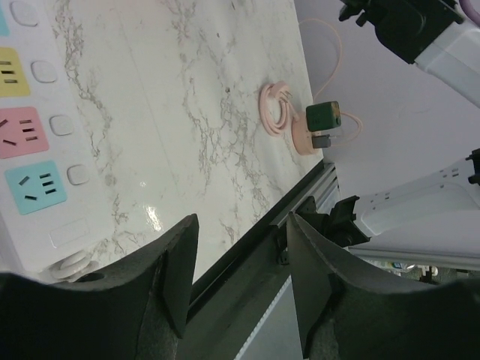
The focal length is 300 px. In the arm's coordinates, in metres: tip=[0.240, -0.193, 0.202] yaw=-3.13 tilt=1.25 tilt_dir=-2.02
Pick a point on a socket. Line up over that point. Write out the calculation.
Socket: at (60, 150)
Where the gripper would land: (87, 220)
Offset right in the picture ≈ -0.026 m
Offset up in the picture ≈ 0.056 m
Picture right, in the arm's axes = (cos(yaw), sin(yaw)) = (cos(-3.13), sin(-3.13)) = (-1.000, -0.012)
Picture up, in the arm's axes = (-sin(yaw), cos(yaw)) = (0.012, -1.000)
Move = offset right · picture right + offset up · picture up = -0.026 · (-1.000, -0.012) + 0.056 · (0.012, -1.000) = (0.027, -0.056) m
Goal = tip + move = (0.240, -0.193) + (0.027, -0.056) = (0.267, -0.249) m
Distance to move = √(0.027² + (-0.056)²) = 0.062 m
Already lined up (within 0.02 m)? 0.062 ≥ 0.02, so no
